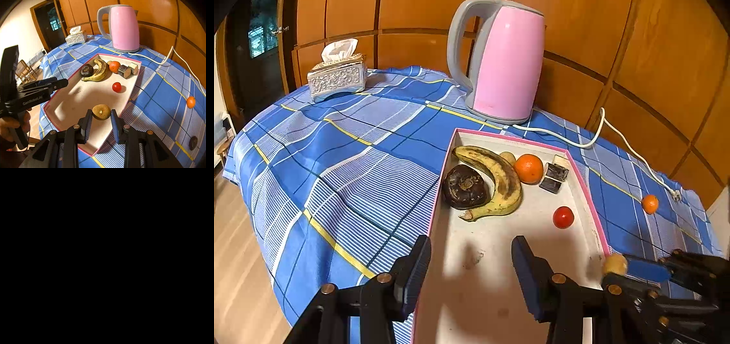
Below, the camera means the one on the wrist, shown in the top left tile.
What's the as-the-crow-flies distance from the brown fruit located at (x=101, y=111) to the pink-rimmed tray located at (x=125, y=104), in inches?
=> 2.6 in.
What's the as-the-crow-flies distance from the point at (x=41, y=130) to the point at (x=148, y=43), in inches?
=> 27.2 in.
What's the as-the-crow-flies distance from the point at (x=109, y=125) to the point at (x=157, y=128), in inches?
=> 4.6 in.
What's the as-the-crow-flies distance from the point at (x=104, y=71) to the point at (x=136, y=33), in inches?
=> 9.6 in.
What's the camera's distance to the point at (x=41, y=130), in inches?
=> 8.2 in.
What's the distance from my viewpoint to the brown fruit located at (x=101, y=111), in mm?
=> 112 mm.
